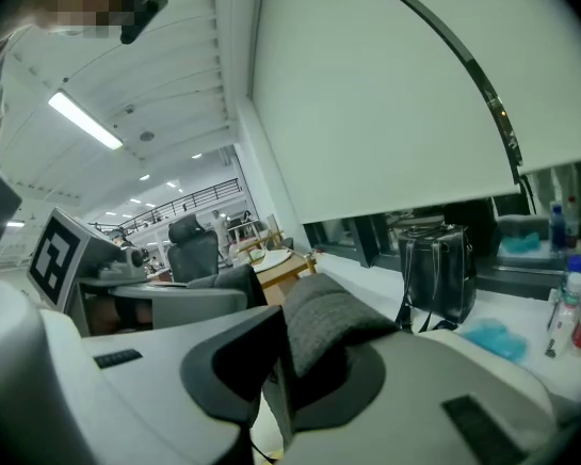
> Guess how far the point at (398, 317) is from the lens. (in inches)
Looks like 19.0 inches.
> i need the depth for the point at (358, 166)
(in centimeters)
67.5 centimeters, roughly.
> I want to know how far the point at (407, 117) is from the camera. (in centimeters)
It's 37.1 centimeters away.
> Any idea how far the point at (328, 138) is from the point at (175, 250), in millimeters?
It's about 1368 millimeters.
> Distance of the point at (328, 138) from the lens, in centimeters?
77.8 centimeters, roughly.
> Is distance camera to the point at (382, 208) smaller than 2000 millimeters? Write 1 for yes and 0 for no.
1
